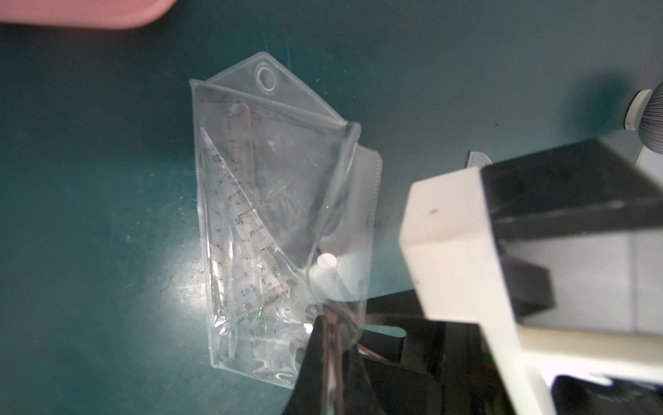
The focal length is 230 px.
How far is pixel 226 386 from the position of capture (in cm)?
17.0

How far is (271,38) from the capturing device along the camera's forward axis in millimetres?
115

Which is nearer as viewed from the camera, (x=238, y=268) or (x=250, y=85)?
(x=250, y=85)

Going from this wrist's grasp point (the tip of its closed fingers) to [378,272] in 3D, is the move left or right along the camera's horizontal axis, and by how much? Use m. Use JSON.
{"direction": "right", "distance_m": 0.043}

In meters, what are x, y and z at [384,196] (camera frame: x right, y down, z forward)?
(0.043, -0.004, 0.177)

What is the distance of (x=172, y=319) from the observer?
0.453 feet

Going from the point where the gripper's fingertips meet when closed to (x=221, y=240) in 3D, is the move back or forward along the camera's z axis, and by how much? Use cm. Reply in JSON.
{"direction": "forward", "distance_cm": 3.7}

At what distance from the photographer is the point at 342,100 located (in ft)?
0.460

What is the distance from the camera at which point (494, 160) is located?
0.221 metres

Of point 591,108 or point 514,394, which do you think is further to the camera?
point 591,108

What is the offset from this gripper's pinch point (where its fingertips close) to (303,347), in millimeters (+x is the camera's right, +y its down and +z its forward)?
(-18, 46, 70)

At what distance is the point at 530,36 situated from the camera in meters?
0.190

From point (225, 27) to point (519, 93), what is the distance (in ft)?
0.786

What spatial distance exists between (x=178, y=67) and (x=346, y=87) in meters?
0.086

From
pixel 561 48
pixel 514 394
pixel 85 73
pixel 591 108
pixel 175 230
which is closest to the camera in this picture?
pixel 514 394

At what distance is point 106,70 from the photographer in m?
0.095

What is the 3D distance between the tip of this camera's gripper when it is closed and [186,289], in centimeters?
9.3

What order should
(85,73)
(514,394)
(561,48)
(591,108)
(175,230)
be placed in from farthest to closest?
(591,108) → (561,48) → (175,230) → (85,73) → (514,394)

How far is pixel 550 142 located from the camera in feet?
0.823

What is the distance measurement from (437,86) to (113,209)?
0.205 metres

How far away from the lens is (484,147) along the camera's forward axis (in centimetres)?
20.8

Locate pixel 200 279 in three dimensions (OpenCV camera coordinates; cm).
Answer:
(-7.6, 4.3, 13.8)

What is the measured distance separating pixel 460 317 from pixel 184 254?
134mm

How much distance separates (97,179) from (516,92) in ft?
0.977

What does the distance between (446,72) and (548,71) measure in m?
0.130

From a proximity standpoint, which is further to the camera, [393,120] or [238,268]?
[393,120]

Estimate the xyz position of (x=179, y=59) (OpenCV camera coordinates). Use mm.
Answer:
(-67, -59, 103)
